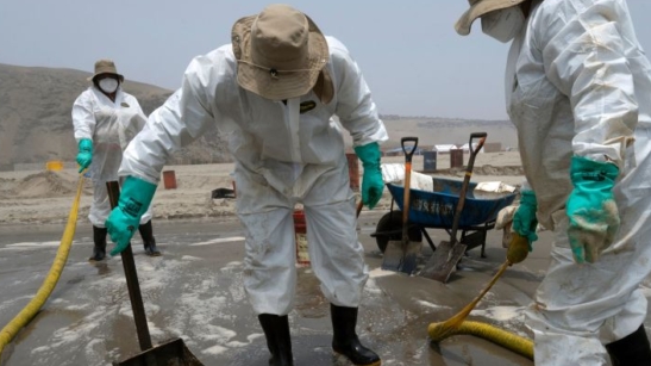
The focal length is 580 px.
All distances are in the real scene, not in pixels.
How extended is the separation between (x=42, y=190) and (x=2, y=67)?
141ft

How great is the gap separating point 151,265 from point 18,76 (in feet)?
145

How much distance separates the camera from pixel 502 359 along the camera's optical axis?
9.92 feet

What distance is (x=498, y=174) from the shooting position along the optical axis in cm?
1636

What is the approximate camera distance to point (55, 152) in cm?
3713

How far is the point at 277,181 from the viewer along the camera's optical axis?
2853 mm

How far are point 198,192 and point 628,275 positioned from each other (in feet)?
41.0

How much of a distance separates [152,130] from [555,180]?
1747 mm

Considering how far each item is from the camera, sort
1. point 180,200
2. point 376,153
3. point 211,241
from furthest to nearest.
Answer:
point 180,200 → point 211,241 → point 376,153

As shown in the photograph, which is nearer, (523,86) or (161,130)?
(523,86)

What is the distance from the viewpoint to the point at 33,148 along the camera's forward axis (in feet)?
123

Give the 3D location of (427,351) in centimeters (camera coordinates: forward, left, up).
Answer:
(320, -57, -94)

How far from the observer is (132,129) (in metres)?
6.08

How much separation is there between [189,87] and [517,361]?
214cm

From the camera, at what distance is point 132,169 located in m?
2.65

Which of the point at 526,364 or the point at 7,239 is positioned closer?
the point at 526,364

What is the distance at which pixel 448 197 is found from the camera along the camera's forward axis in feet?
16.9

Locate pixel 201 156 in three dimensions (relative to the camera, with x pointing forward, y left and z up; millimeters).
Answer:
(31009, 6564, 1381)

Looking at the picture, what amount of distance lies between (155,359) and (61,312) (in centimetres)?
197

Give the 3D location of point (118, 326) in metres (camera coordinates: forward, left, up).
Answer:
(3.88, 1.38, -0.95)

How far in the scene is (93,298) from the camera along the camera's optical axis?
15.1 ft

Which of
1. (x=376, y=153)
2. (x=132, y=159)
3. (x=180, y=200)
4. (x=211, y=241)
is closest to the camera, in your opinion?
(x=132, y=159)
